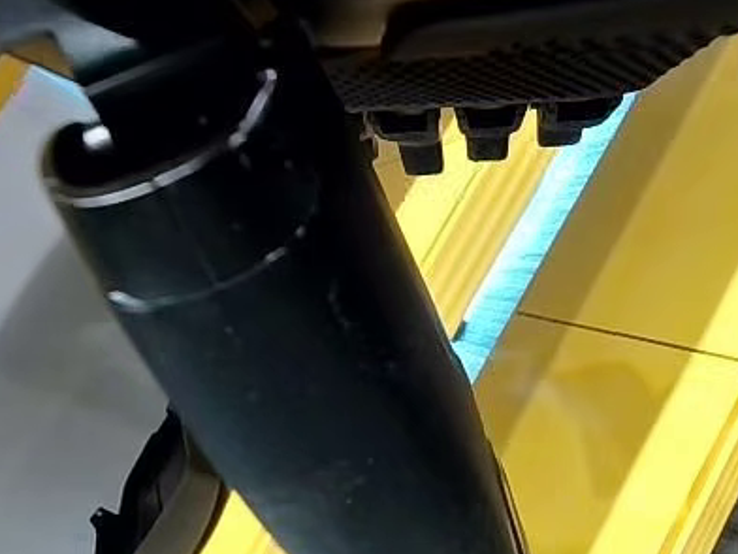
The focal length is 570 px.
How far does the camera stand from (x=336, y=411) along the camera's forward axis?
0.248 feet

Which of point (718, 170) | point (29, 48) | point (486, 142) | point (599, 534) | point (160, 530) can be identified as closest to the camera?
point (29, 48)

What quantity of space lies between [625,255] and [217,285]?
0.85 meters

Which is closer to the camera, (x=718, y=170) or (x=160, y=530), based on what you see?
(x=160, y=530)

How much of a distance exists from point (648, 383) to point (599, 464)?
0.12 metres

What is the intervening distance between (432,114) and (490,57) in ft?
0.14

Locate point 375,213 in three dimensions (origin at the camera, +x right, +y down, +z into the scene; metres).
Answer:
(0.001, -0.008, 0.075)

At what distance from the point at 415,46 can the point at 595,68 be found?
0.02m

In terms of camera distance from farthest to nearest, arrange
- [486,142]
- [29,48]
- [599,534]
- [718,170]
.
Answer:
1. [718,170]
2. [599,534]
3. [486,142]
4. [29,48]

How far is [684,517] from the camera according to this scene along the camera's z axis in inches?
21.50

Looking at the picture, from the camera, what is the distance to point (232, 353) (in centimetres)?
7.1

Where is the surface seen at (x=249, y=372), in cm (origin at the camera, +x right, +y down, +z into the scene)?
(-1.5, 1.2, 7.2)

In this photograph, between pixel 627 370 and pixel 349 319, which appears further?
pixel 627 370

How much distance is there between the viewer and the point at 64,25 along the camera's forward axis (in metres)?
0.06

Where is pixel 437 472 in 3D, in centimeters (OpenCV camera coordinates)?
(1.0, 3.0, 8.5)

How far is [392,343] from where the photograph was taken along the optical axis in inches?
2.99

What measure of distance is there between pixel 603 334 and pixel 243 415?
779 mm

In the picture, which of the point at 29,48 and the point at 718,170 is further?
the point at 718,170

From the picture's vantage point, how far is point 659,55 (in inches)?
2.65

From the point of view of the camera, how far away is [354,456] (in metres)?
0.08

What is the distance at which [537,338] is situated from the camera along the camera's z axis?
0.88m

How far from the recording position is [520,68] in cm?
7.2
